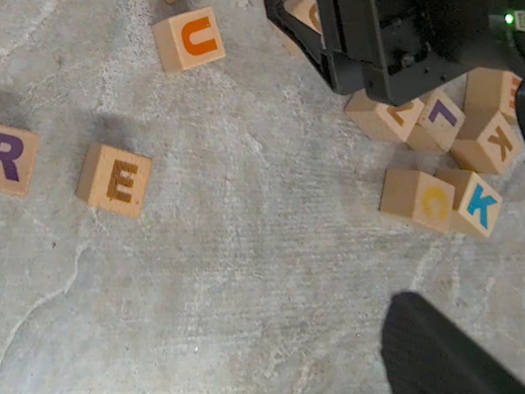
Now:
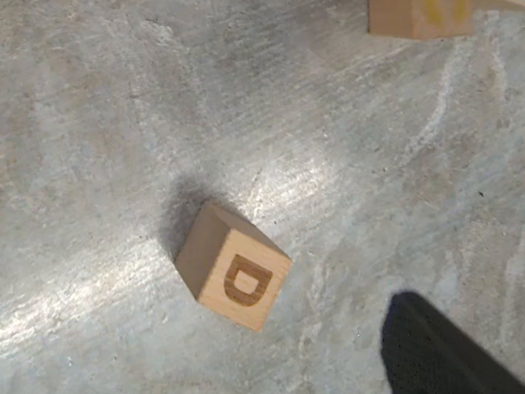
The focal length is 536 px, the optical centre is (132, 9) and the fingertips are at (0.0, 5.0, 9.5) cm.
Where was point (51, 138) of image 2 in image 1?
[170, 180]
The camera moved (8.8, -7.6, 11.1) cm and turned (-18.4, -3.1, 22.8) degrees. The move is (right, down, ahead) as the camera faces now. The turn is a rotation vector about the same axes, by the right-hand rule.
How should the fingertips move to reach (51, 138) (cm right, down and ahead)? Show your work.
In image 1: (170, 180)
Lens distortion: small
Corrected for the turn = (170, 180) rotated by (18.4, 3.1, -22.8) degrees = (225, -25)
Disparity in x = 225 - 51 = 174 px
Pixels from centre = 225 - 132 = 93 px
Depth = (focal length × move right - pixels from centre × move ahead) / disparity = (536 × 8.8 - 93 × 11.1) / 174 = (4716.8 - 1032.3) / 174 = 3684.5 / 174 = 21.2 cm
Right of the camera ≈ -3.2 cm
Down from the camera ≈ 4.8 cm
Offset = (right, down, depth) - fingertips = (-3.2, 4.8, 21.2) - (0.0, 5.0, 9.5) = (-3.2, -0.2, 11.7) cm
If I closed now, would that point be between the fingertips? no
